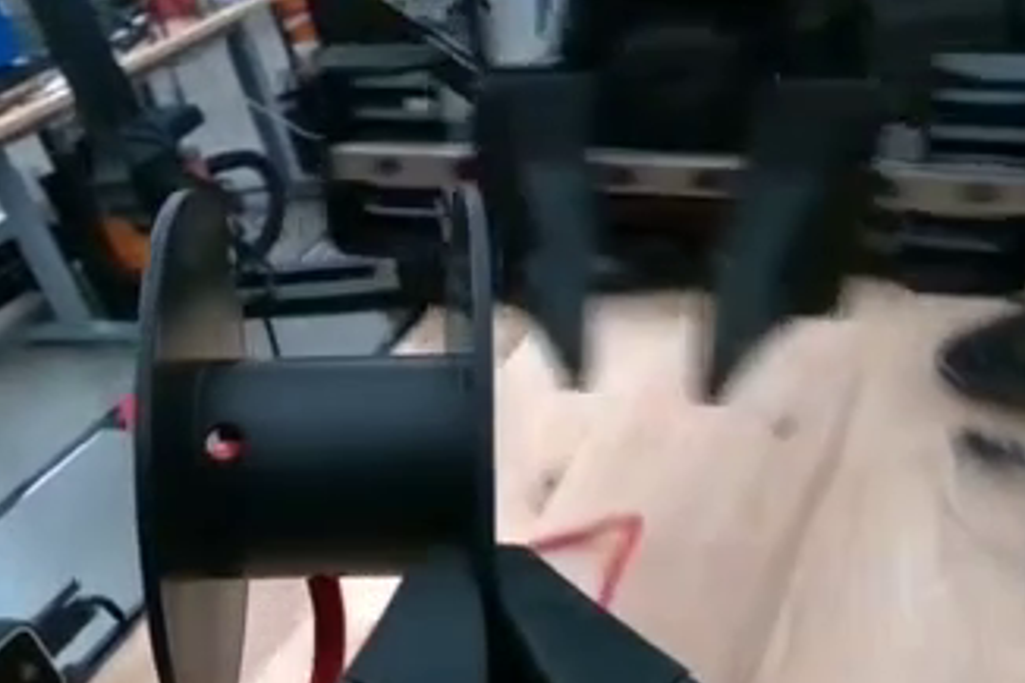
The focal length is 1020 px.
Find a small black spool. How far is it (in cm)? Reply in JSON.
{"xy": [309, 457], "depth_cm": 11.9}
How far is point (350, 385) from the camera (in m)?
0.123
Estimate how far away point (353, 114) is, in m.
0.269
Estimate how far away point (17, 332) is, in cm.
366.4
